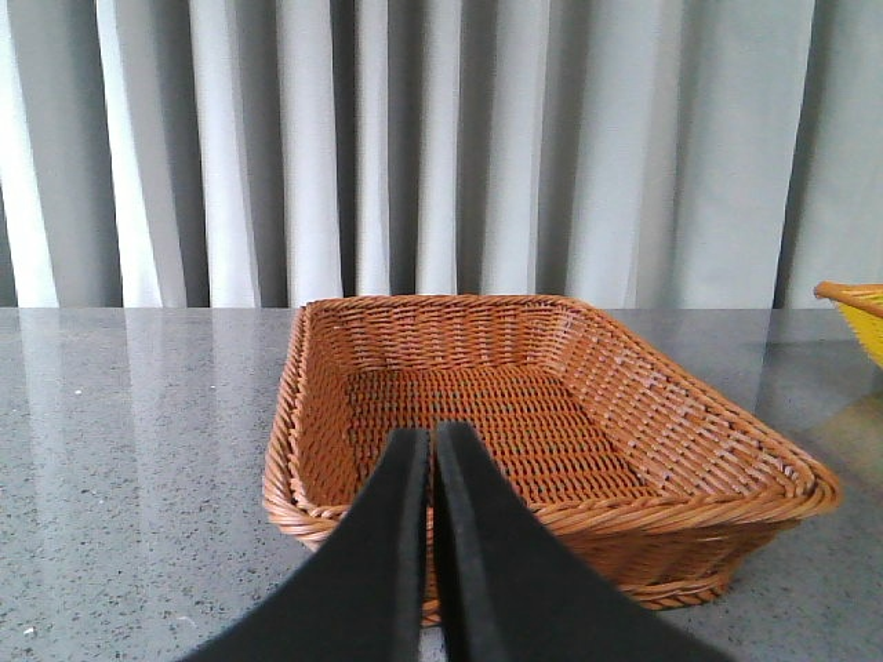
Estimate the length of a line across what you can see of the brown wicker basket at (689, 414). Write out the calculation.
Actual size: about 26.4 cm
Edge pixels: (279, 394), (840, 494)
Size in the image = sqrt((840 - 279)^2 + (494 - 394)^2) = 570 px
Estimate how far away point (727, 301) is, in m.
0.82
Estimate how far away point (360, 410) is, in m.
0.47
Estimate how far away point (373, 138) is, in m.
0.73
